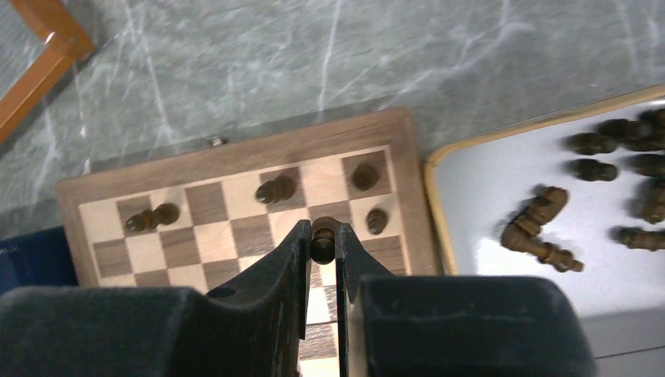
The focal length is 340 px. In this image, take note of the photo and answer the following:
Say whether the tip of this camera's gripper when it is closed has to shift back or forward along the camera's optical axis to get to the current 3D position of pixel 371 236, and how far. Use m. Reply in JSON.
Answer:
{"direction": "forward", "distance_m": 0.093}

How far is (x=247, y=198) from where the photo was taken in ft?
0.83

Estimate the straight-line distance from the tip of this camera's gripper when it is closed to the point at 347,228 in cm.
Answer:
1.7

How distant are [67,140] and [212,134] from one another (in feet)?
0.45

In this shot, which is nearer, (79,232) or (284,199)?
(284,199)

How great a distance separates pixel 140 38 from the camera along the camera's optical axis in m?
0.28

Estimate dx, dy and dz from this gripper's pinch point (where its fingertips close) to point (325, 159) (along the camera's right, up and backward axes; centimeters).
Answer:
(-0.3, 3.8, -9.1)

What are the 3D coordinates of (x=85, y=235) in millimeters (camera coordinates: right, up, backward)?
(-207, -40, -276)

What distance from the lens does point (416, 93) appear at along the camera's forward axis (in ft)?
0.82

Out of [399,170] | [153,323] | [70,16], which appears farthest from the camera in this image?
[70,16]

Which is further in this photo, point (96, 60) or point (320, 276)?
point (96, 60)

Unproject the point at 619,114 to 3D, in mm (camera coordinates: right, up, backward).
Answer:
(192, 50, -230)

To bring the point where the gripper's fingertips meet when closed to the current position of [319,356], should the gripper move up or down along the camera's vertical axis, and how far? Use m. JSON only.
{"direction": "down", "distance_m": 0.110}

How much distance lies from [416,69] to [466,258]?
0.15 meters

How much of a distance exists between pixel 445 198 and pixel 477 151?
0.04 metres

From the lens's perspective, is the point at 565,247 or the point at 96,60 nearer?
the point at 565,247

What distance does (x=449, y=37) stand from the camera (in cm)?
24.2

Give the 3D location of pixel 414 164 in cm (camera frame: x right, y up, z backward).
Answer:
(5.2, 1.5, -23.2)

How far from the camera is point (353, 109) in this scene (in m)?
0.26

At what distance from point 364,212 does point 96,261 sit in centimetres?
22.4

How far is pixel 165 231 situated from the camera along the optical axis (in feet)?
0.87

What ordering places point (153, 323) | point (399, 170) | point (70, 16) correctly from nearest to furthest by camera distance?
point (153, 323)
point (399, 170)
point (70, 16)

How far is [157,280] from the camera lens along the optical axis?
27.1 cm

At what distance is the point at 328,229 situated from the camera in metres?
0.15

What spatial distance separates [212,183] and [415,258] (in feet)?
0.52

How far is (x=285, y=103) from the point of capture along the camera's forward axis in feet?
0.87
